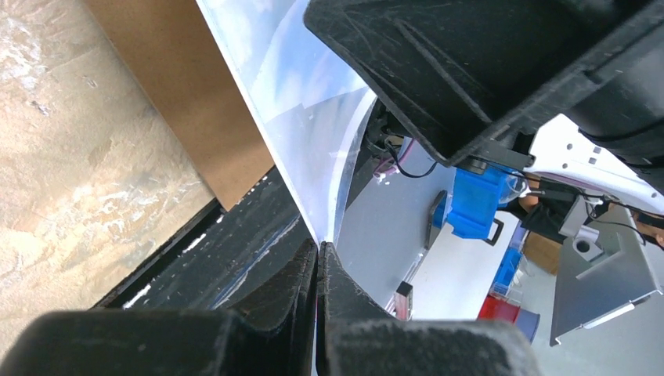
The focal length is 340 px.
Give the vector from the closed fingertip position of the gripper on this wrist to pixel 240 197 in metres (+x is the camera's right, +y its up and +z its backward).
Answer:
(-0.060, 0.020, -0.087)

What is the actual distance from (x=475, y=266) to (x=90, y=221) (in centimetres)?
273.3

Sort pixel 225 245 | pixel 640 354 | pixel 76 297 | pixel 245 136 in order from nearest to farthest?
pixel 76 297, pixel 245 136, pixel 225 245, pixel 640 354

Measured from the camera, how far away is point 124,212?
177mm

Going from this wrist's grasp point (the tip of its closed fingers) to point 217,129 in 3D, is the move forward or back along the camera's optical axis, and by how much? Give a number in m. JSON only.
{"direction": "forward", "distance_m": 0.055}

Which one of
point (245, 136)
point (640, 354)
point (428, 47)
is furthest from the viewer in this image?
point (640, 354)

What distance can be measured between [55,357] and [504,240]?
2.948 m

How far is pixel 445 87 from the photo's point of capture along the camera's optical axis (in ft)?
0.401

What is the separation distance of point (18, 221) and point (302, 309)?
0.467 feet

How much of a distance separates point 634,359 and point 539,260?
0.832 m

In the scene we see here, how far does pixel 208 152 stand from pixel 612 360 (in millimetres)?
3155

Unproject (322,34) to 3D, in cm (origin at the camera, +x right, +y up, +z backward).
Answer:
(-0.6, 6.0, -13.0)

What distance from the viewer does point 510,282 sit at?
2.637 meters

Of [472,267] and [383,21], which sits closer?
[383,21]

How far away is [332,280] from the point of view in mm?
96

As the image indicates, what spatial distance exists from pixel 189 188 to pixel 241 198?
0.162 ft

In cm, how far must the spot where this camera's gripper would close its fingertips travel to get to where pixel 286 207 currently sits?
15.3

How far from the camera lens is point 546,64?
0.337ft

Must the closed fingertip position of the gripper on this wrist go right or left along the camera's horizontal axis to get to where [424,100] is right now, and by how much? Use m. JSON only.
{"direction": "right", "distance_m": 0.041}

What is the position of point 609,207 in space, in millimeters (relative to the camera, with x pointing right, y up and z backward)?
(583, -36, -712)

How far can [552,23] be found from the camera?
9.9cm

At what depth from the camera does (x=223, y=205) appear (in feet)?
0.739

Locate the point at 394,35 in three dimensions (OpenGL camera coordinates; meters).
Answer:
(0.020, 0.056, -0.120)

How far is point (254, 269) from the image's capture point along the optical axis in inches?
11.33

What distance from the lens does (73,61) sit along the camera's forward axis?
5.39 inches

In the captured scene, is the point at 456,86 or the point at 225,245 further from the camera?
the point at 225,245

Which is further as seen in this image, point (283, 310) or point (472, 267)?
point (472, 267)
